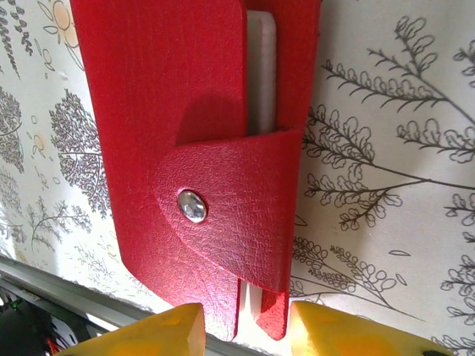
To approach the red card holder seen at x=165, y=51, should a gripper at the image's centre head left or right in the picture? left
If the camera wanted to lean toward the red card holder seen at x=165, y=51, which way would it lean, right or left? left
